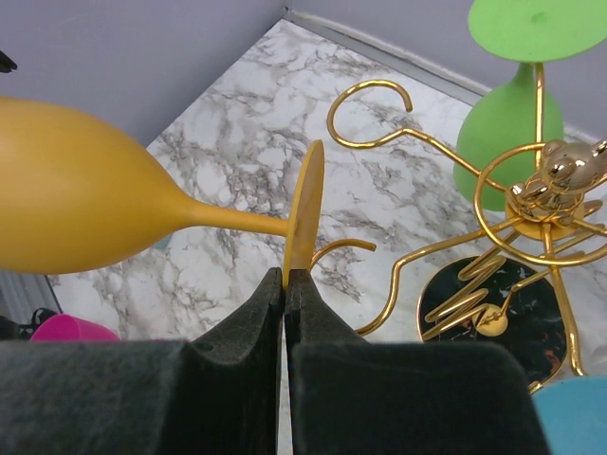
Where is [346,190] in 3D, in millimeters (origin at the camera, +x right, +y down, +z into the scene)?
(62, -59, 565)

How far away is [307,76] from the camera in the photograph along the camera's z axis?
0.696 m

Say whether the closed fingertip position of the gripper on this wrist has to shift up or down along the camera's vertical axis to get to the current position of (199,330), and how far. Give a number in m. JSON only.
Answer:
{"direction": "down", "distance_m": 0.131}

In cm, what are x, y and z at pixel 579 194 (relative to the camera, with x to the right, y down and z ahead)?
(11.8, -1.5, 15.9)

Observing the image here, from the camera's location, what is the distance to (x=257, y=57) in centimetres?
76.8

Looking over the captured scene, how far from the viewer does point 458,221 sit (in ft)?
1.605

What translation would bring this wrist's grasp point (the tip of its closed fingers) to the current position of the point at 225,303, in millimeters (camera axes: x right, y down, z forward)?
(-112, 92, 404)

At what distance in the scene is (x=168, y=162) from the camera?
0.725m

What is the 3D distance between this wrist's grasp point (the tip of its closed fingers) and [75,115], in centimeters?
11.5

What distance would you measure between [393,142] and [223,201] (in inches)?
11.60

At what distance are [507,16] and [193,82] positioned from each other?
0.701 meters

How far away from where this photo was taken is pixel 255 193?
2.035 ft

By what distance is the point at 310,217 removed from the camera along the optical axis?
0.159 m

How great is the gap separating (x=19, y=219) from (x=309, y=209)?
0.110m

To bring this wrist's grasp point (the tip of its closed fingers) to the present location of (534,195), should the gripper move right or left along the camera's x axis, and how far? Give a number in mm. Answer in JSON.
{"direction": "right", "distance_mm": 112}

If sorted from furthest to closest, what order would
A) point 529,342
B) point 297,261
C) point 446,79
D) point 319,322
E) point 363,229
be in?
point 446,79
point 363,229
point 529,342
point 297,261
point 319,322

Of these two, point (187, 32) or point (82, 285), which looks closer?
point (82, 285)

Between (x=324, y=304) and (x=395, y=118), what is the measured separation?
542mm

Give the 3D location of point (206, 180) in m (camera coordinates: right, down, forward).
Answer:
(-0.178, -0.087, 0.670)

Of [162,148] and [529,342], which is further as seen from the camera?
[162,148]

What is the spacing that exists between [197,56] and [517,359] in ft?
2.534

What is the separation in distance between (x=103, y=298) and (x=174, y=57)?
0.482 metres

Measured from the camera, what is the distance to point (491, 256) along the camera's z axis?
21.5cm

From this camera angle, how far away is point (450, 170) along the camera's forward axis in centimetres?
52.2

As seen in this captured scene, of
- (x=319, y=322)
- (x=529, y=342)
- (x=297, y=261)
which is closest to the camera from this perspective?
(x=319, y=322)

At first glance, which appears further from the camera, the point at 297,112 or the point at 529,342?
the point at 297,112

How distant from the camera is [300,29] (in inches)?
29.97
